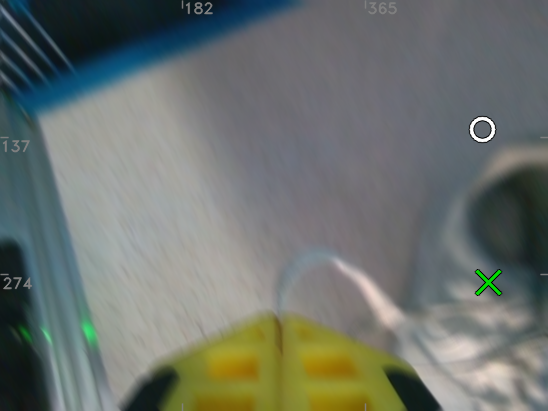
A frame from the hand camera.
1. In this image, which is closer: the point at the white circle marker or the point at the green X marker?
point at the green X marker
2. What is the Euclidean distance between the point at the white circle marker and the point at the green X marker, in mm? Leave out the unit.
216
